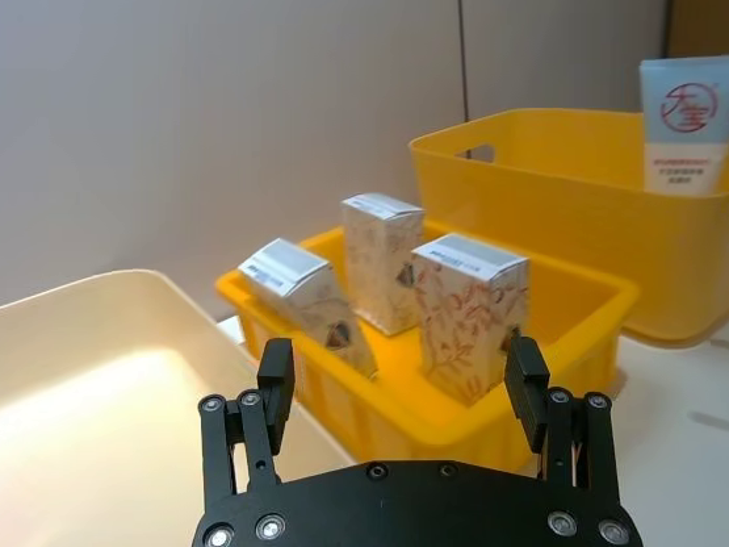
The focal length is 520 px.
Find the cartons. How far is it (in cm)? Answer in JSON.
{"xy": [466, 309], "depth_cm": 29.6}
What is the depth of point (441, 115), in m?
0.58
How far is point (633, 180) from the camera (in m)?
0.53
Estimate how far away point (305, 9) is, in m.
0.45
